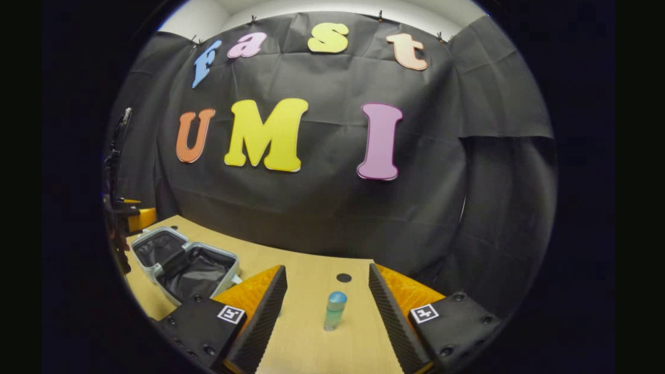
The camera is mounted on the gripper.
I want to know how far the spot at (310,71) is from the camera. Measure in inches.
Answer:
28.1 in
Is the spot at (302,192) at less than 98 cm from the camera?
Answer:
Yep
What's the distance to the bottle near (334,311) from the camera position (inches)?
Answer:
14.0 in
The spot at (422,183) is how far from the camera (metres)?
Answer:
0.768 m
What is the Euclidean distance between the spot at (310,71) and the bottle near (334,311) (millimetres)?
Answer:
957 mm
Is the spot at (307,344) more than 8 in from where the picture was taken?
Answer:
Yep
